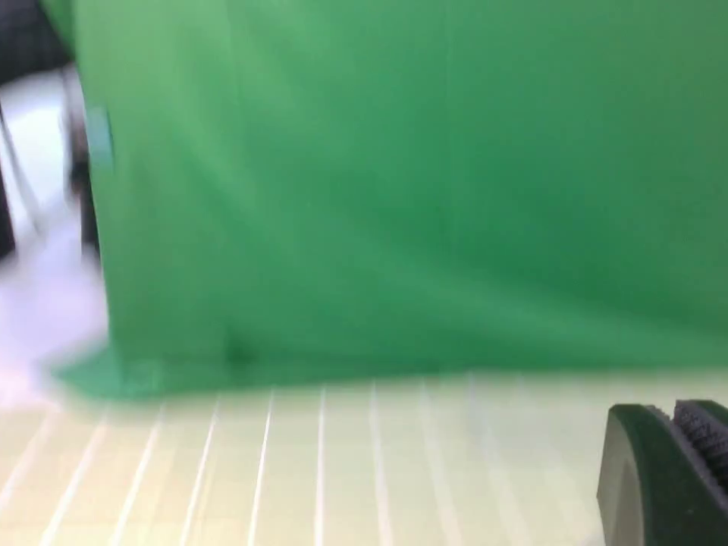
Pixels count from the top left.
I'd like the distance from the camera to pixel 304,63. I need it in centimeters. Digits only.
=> 67.2
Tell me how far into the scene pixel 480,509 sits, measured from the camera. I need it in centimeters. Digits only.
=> 55.2
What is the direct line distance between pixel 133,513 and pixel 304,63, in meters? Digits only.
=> 0.430
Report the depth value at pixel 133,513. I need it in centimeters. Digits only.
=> 56.0
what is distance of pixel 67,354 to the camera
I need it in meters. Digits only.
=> 0.812
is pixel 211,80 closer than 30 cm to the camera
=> No.
